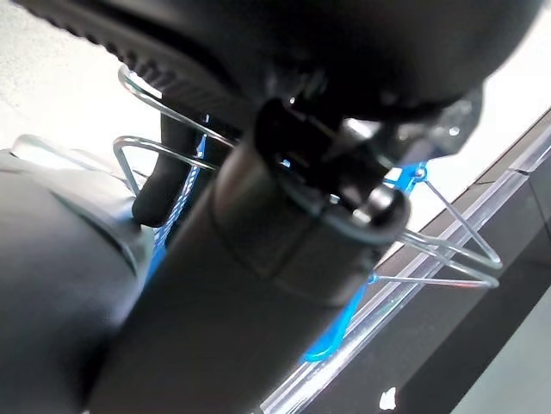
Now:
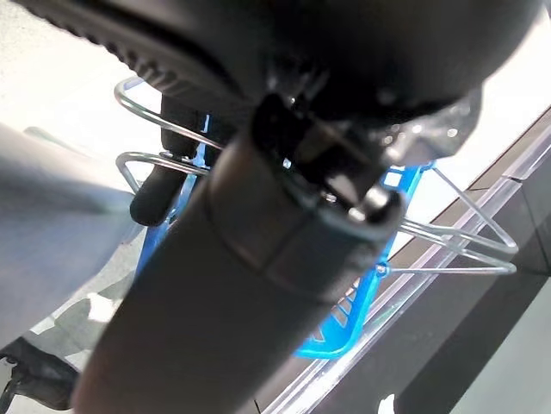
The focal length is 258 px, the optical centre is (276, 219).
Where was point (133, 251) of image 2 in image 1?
hidden
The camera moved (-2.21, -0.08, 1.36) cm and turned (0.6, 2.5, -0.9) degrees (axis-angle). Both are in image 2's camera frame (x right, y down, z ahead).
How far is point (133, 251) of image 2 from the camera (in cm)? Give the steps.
Match in image 1: hidden, so can't triangulate
Estimated depth ≈ 48.1 cm
